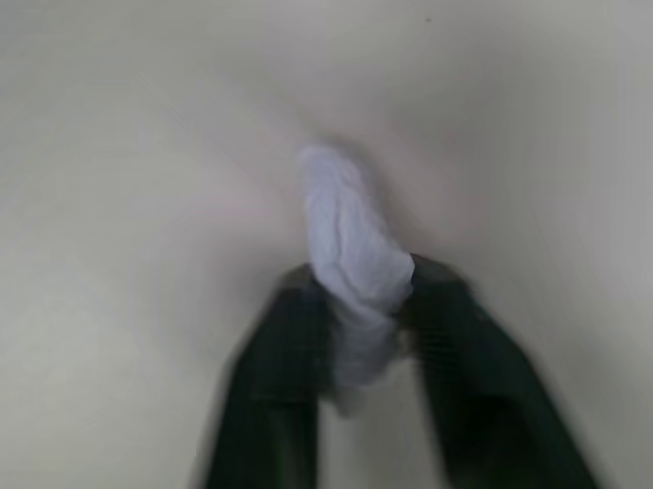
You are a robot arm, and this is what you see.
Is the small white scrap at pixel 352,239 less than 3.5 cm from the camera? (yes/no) no
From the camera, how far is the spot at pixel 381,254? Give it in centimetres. 8 cm
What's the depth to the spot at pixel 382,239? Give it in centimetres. 8 cm
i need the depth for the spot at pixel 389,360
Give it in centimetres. 8 cm
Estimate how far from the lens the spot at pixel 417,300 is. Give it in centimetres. 7 cm
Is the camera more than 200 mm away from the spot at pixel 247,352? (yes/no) no
